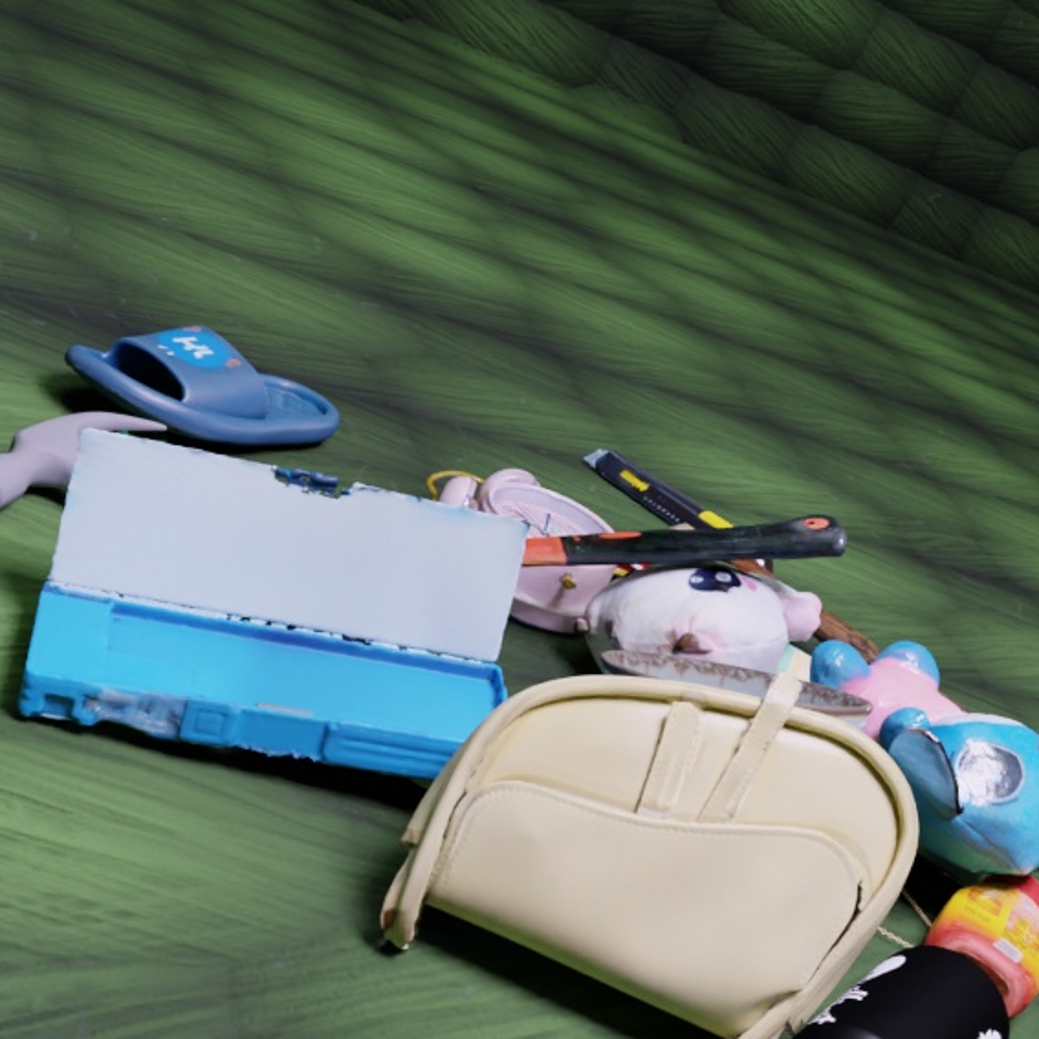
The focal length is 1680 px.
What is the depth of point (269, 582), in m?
0.804
